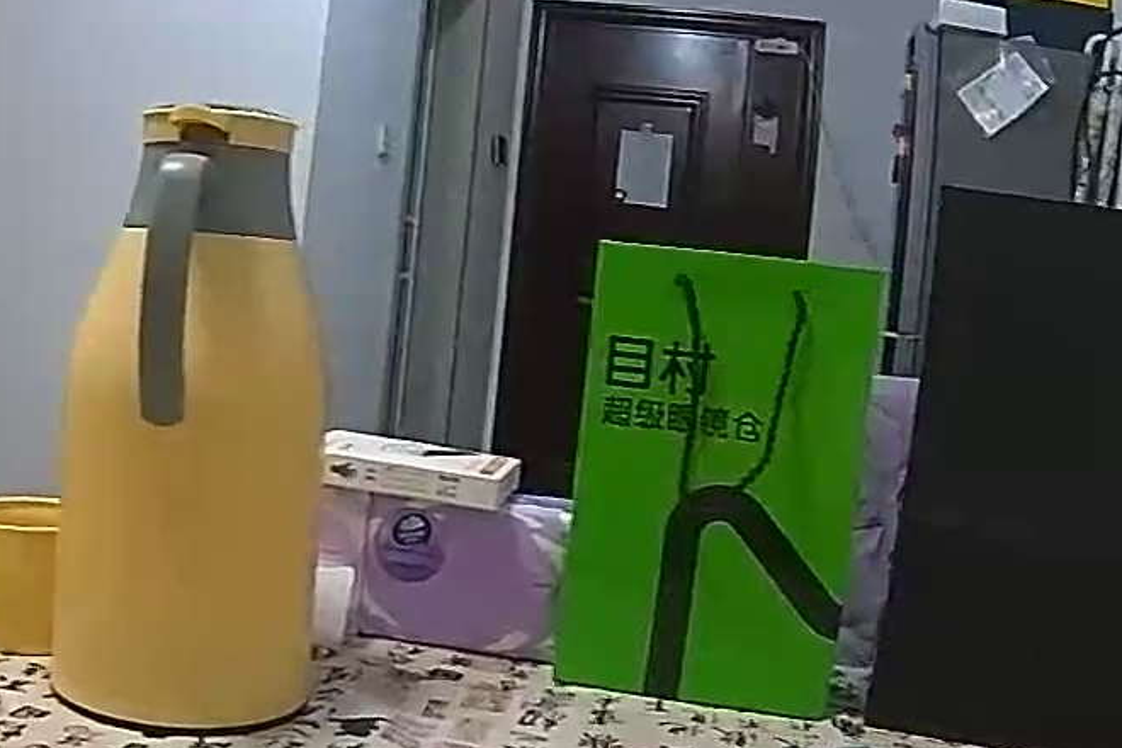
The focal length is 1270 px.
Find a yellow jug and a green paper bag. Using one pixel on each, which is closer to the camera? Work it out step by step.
Yellow jug: pixel (192, 378), depth ≈ 62.5 cm
Green paper bag: pixel (721, 446), depth ≈ 76.8 cm
Depths: 62.5 < 76.8
Closer: yellow jug
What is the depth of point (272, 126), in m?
0.663
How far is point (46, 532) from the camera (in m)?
0.740
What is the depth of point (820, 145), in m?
4.966
